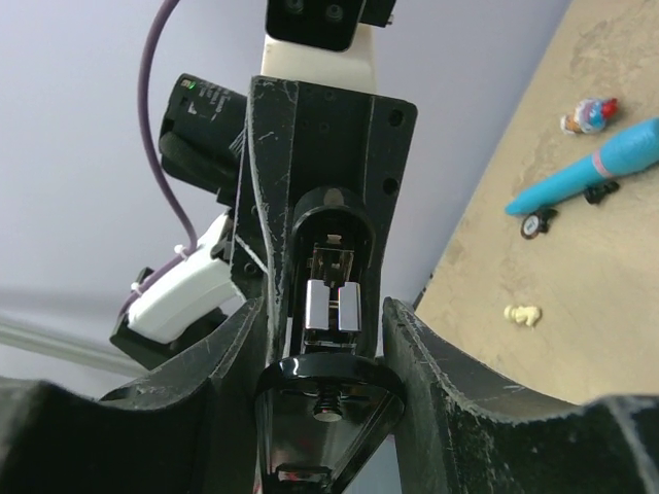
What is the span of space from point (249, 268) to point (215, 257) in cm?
16.2

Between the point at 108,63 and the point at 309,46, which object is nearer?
the point at 309,46

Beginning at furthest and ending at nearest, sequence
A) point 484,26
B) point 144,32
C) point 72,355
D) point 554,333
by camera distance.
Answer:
1. point 72,355
2. point 484,26
3. point 144,32
4. point 554,333

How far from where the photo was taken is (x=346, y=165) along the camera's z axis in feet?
0.67

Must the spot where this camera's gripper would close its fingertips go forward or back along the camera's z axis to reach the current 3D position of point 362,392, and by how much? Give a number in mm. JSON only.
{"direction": "back", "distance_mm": 48}

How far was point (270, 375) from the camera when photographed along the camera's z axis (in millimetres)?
104

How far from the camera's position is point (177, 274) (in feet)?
1.38

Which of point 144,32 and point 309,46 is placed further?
point 144,32

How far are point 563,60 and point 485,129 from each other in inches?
6.73

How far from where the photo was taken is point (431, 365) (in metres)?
0.09

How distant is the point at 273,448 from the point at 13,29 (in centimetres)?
81.1

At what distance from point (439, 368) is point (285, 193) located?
0.12 m

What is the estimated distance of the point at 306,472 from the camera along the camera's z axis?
0.12m

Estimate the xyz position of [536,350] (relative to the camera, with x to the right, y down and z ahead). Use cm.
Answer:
(24.6, 12.3, 52.6)

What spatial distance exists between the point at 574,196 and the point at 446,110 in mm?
312

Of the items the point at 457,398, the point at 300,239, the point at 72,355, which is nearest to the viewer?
the point at 457,398

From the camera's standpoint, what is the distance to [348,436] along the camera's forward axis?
0.372 ft

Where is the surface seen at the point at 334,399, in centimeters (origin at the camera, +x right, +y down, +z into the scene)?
(0.1, 3.5, 10.2)

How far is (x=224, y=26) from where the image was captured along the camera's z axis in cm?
70.1

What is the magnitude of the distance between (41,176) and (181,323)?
474 millimetres

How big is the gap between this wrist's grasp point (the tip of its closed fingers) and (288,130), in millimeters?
93

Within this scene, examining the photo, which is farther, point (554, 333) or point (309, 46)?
point (554, 333)

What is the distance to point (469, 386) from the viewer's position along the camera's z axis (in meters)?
0.08

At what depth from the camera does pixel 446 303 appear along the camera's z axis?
0.75m

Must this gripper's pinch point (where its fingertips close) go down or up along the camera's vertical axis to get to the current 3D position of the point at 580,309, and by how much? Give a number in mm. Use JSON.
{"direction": "down", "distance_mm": 40}

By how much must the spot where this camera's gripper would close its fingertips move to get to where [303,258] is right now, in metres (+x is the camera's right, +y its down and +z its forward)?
(-0.008, -0.024, 0.002)

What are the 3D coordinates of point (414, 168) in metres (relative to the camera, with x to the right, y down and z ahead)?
(0.155, -0.144, 0.819)
